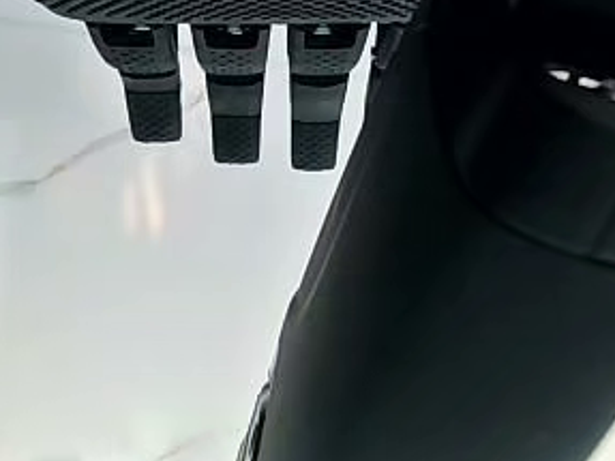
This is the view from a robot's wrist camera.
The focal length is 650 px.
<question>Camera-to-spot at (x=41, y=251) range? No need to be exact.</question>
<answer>0.71 m.</answer>
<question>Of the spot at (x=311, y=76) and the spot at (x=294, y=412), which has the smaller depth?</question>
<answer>The spot at (x=294, y=412).</answer>
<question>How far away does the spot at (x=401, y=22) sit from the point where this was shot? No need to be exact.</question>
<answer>0.10 m.</answer>
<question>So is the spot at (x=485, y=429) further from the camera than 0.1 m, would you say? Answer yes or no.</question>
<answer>No.</answer>
